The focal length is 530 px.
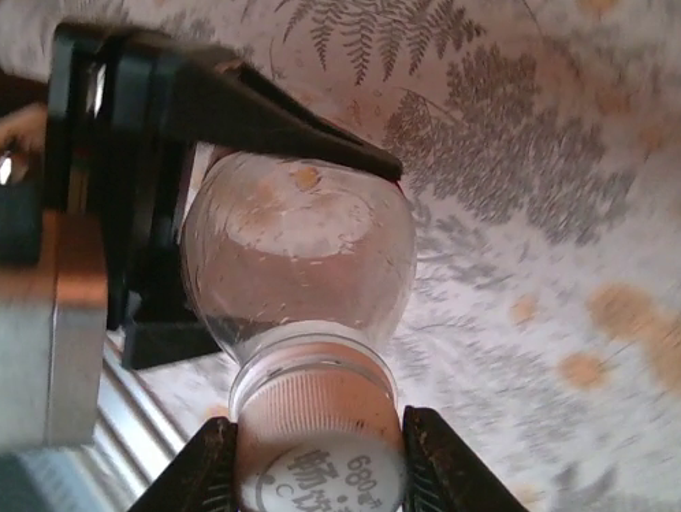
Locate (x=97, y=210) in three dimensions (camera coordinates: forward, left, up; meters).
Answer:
(0.144, 0.068, 0.013)

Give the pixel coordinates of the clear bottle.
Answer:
(308, 245)

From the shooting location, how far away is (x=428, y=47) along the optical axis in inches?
14.17

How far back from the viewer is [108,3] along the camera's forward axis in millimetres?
462

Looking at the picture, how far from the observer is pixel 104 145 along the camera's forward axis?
138 millimetres

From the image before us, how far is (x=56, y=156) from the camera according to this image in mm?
138

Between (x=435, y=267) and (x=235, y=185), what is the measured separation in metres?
0.214

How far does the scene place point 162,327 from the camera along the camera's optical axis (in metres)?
0.163

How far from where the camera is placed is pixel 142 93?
5.18 inches

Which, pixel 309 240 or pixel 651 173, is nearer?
pixel 309 240

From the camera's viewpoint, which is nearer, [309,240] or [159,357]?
[309,240]

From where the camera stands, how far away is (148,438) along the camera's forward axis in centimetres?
38.5

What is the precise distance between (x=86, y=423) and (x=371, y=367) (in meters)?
0.060

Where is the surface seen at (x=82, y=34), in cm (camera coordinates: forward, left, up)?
(13.0, 6.5, 5.6)

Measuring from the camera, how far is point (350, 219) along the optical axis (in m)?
0.146

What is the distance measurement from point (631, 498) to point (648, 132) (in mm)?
201

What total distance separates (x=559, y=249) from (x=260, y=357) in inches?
10.28

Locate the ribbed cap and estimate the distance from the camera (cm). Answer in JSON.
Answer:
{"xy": [326, 490], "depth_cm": 7.9}

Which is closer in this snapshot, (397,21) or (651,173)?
(651,173)
